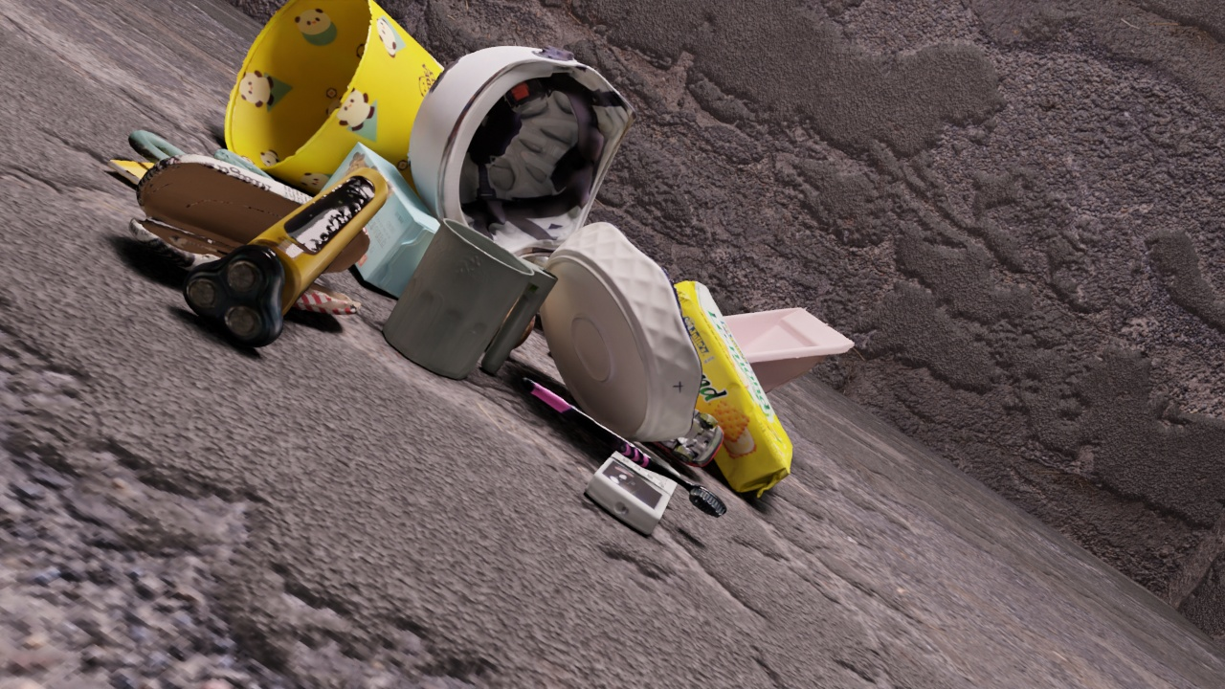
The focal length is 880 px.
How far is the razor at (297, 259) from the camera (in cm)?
56.4
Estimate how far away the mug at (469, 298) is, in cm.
71.7
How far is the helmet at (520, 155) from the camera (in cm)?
91.8
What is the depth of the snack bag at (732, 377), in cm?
93.8
